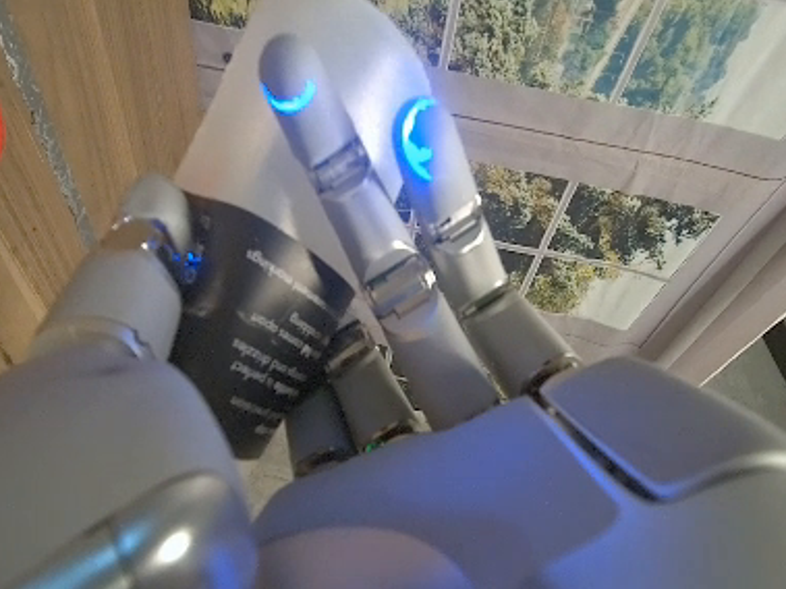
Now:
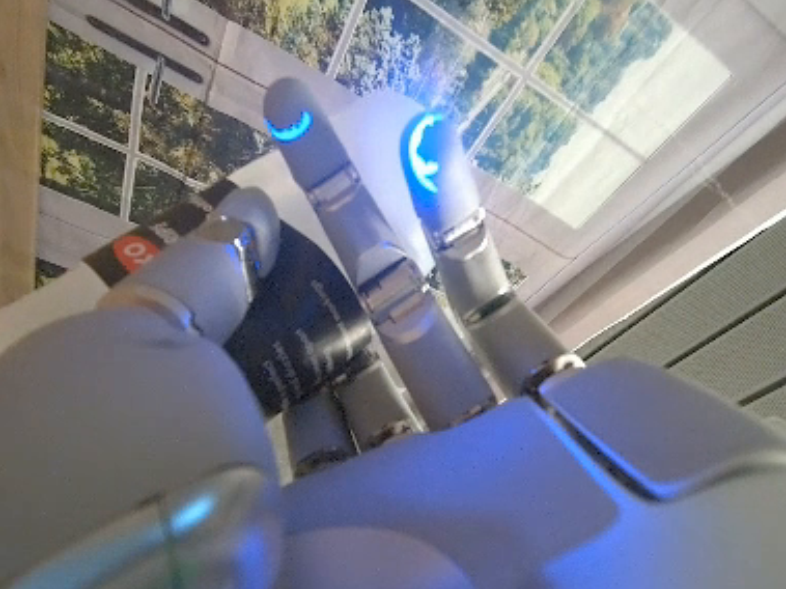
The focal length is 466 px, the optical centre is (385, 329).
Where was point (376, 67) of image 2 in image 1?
[488, 38]
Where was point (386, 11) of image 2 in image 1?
out of view
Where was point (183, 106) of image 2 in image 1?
hidden
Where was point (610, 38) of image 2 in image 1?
out of view
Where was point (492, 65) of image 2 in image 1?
out of view
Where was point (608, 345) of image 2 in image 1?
out of view
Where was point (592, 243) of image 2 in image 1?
out of view
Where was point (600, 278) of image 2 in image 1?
out of view
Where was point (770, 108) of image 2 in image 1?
out of view
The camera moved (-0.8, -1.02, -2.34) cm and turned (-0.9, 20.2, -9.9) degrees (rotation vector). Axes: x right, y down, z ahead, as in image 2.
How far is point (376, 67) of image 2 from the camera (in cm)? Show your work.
Match in image 1: (488, 38)
Lens distortion: small, but non-square pixels can throw off triangulation
Estimated depth ≈ 53.5 cm
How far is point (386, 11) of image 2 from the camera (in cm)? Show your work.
Match in image 1: out of view, so can't triangulate
Estimated depth ≈ 49.5 cm
